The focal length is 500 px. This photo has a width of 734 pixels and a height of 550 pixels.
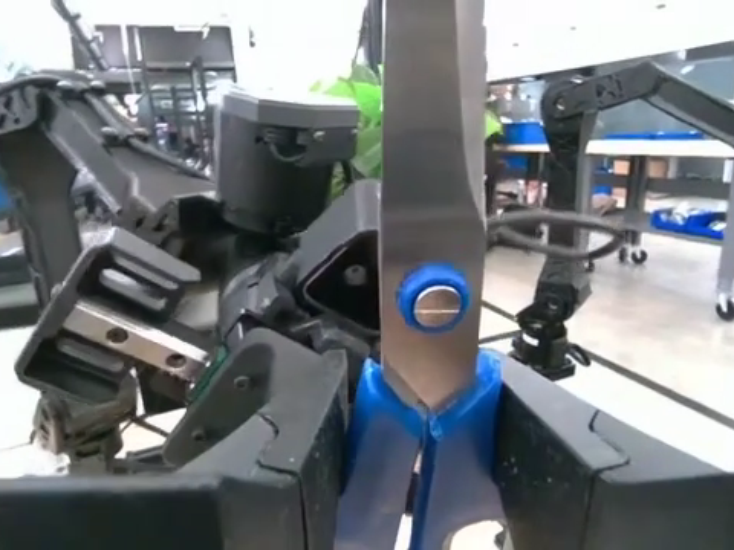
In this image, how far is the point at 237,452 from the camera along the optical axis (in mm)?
62

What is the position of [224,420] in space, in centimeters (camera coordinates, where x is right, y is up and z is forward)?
(-4.7, -4.8, 16.1)

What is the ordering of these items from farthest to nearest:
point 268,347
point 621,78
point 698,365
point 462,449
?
point 698,365
point 621,78
point 268,347
point 462,449

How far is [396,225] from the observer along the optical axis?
78 millimetres

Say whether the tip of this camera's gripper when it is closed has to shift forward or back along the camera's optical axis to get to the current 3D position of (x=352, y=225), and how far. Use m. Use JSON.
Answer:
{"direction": "forward", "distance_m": 0.073}

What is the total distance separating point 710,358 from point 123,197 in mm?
2831

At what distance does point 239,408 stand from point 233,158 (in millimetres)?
117

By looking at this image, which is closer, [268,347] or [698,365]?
[268,347]

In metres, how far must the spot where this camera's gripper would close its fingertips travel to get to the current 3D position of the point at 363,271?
0.081

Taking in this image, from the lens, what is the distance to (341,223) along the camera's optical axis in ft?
0.620

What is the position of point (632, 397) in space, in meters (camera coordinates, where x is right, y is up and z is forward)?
(1.133, -0.527, 2.115)

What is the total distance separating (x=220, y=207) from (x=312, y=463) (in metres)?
0.193

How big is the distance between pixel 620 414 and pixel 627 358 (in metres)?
0.547

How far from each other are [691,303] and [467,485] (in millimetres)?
3613

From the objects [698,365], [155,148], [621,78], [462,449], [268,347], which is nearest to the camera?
[462,449]

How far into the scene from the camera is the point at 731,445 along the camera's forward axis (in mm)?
1785

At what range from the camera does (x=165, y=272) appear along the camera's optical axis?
170 millimetres

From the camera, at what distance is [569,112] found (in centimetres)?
59.6

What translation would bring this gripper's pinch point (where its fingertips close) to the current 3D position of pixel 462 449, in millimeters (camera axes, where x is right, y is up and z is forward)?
(8, -10, -25)

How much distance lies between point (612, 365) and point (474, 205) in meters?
2.651

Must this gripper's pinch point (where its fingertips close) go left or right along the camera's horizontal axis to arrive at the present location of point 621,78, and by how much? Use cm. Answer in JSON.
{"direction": "right", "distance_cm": 28.6}

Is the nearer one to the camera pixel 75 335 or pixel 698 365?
pixel 75 335

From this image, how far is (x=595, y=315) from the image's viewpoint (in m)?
2.991

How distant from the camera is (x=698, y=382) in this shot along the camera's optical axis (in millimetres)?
2201

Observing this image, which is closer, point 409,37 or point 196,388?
point 409,37

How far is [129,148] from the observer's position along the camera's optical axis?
1.056ft

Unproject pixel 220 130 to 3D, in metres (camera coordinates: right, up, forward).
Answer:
(-0.066, 0.065, 0.221)
